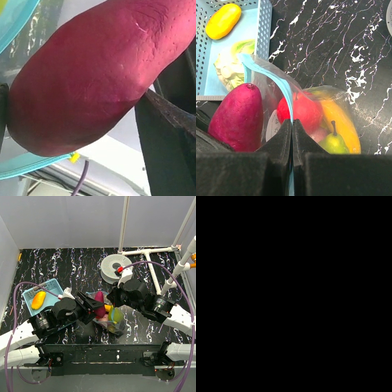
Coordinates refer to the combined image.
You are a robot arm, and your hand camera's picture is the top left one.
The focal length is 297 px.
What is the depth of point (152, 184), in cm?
12.3
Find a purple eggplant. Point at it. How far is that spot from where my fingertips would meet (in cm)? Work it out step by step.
Where the fingertips would meet: pixel (69, 92), depth ≈ 14.9 cm
Purple eggplant: pixel (111, 58), depth ≈ 11.7 cm
Ahead = object depth - fingertip depth = 11.7 - 14.9 = -3.2 cm
Right of the fingertips ≈ 1.7 cm
Down from the fingertips ≈ -1.7 cm
Distance = sqrt(ahead^2 + right^2 + down^2) = sqrt((-3.2)^2 + 1.7^2 + (-1.7)^2) = 4.0 cm
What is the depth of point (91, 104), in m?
0.12
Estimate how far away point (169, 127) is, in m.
0.10
